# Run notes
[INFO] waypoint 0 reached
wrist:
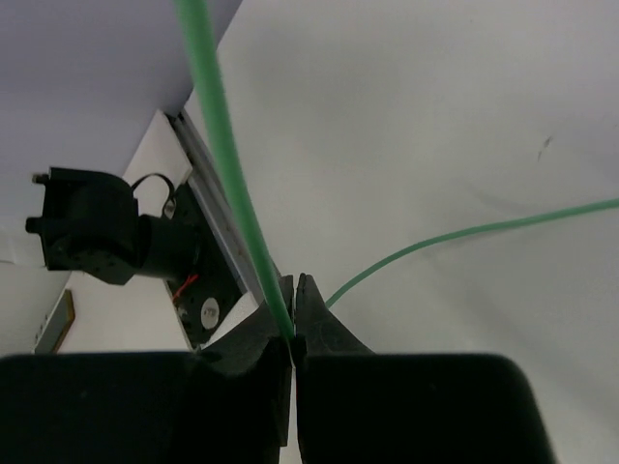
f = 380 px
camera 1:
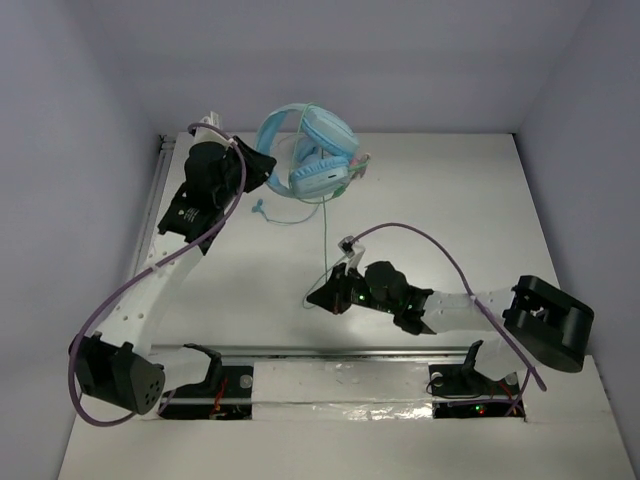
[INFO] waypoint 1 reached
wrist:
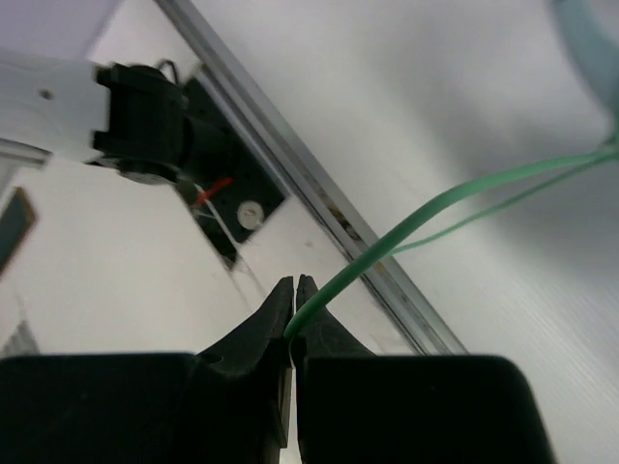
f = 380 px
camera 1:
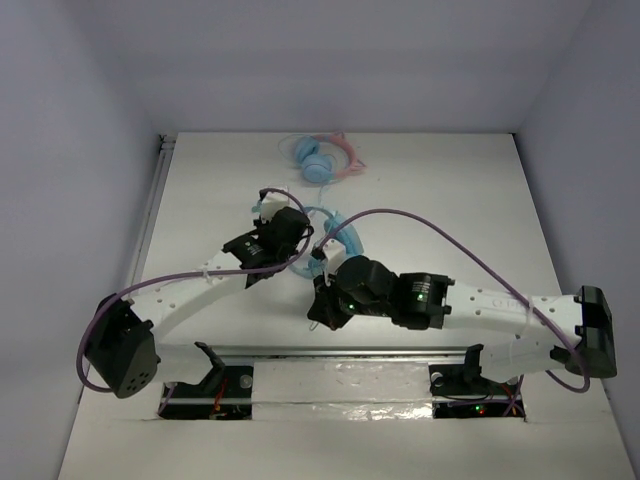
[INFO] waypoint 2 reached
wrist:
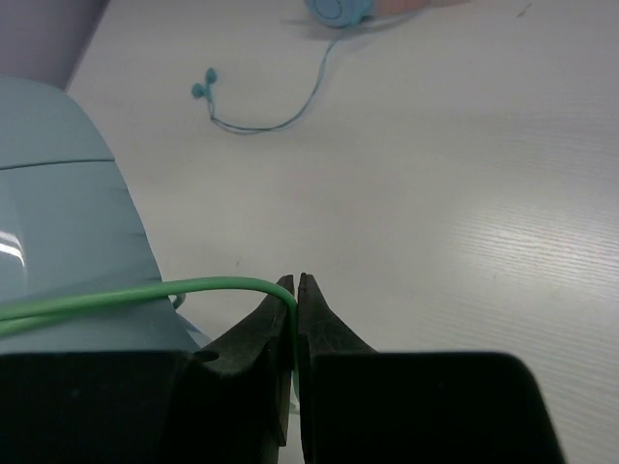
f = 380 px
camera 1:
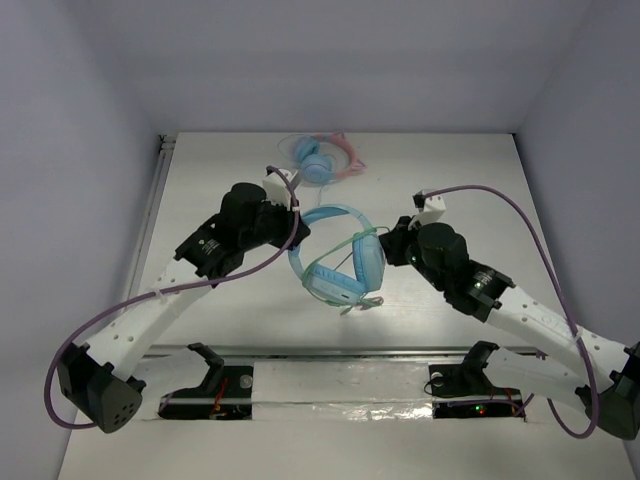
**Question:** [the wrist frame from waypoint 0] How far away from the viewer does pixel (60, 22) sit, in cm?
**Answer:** approximately 47 cm

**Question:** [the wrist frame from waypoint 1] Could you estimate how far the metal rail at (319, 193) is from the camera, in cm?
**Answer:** approximately 36 cm

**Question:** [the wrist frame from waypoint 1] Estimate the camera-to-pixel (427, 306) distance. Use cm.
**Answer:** approximately 31 cm

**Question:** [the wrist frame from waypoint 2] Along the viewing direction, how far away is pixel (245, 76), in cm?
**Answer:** approximately 48 cm

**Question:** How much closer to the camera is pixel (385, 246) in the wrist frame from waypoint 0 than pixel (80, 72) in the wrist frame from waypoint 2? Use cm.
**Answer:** 36 cm

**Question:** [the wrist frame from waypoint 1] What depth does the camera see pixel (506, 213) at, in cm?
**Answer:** approximately 28 cm

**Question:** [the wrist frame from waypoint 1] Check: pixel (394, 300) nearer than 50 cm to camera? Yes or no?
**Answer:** yes

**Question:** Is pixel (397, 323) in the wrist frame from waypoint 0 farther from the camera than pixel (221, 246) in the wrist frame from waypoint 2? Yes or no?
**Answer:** no

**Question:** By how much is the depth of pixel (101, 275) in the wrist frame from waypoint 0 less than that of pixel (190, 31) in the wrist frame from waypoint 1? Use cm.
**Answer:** 10 cm

